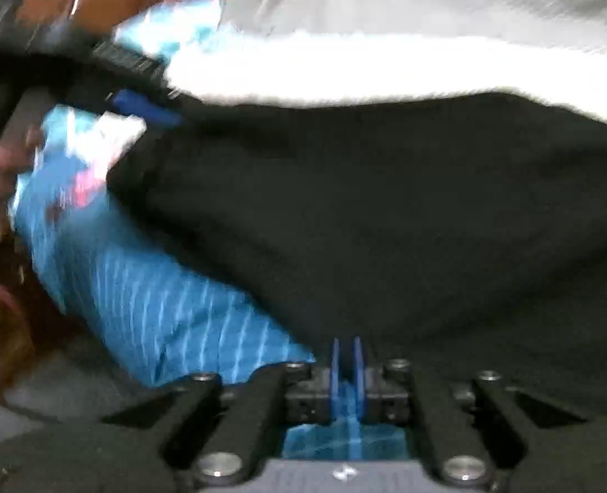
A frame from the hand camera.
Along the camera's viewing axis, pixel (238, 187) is 23.9 centimeters out.
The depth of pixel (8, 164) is 20.3 centimeters.
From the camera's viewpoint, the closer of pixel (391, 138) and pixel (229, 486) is pixel (229, 486).
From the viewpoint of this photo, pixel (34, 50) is 15.3 centimeters away.
